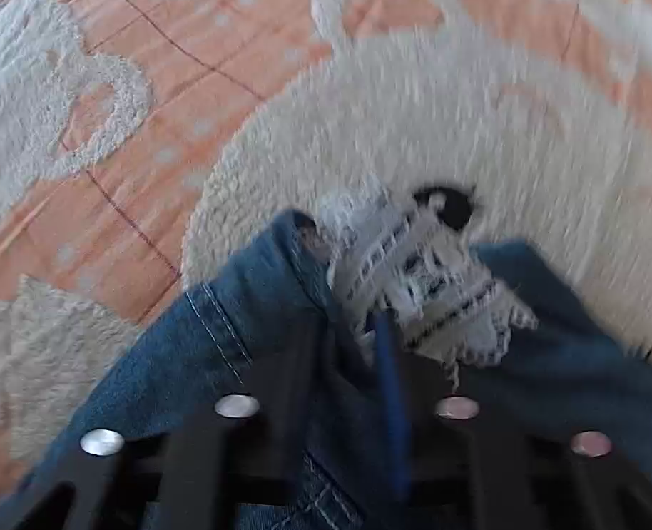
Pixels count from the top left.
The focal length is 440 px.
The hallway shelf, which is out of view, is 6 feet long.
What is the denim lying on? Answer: A fluffy, patterned orange and white fabric
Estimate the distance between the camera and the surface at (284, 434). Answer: approximately 7.4 centimeters
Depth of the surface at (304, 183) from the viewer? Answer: approximately 17.6 centimeters
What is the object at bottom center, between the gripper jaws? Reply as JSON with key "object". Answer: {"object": "blue denim garment"}
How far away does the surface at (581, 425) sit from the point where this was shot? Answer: approximately 11.3 centimeters
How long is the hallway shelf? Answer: 6 feet
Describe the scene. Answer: A black gripper with shiny round fasteners is at a piece of blue denim clothing with a frayed, whitish patch. The denim lies on an orange fabric with fluffy white shapes and thin dark lines.
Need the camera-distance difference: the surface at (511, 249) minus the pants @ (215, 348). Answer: approximately 2.9 centimeters
